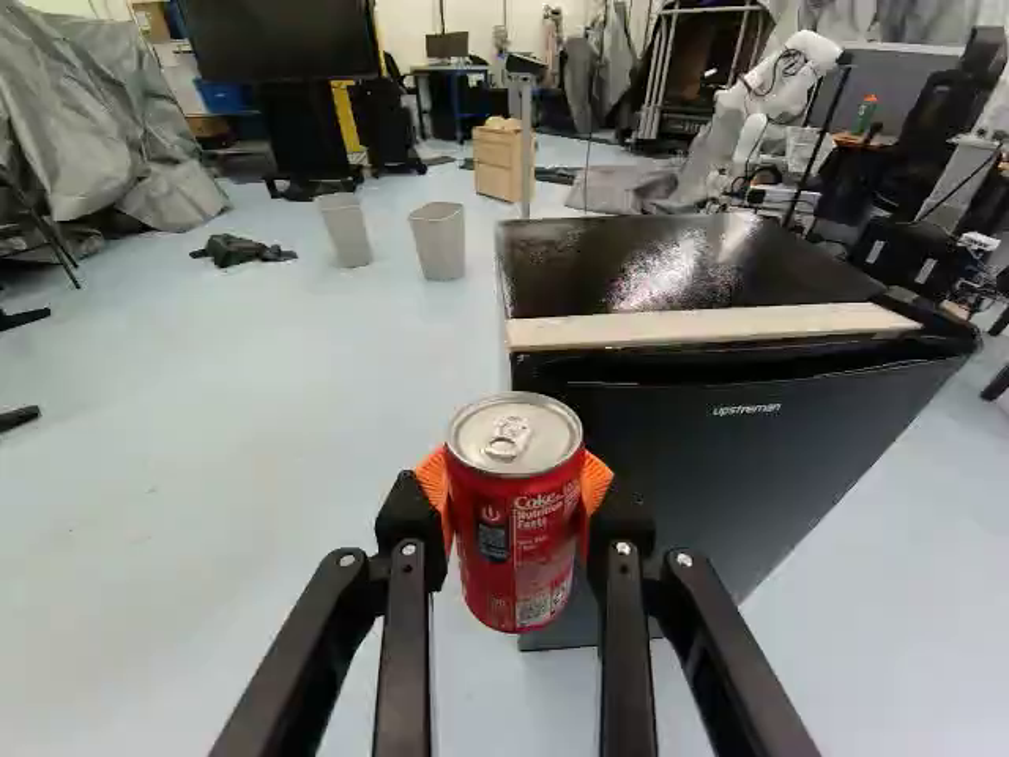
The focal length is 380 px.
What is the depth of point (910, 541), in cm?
102.4
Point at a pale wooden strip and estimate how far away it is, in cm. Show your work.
Location: (776, 322)
Endpoints: (508, 334), (905, 317)
Size in pixels = sqrt((905 - 508)^2 + (334 - 317)^2) = 397 px
Actual size: about 42.6 cm
Distance = focal length * actual size / size in pixels = 380 * 42.6 / 397 = 40.8 cm
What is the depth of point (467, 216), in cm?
325.1
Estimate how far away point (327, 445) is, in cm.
128.3
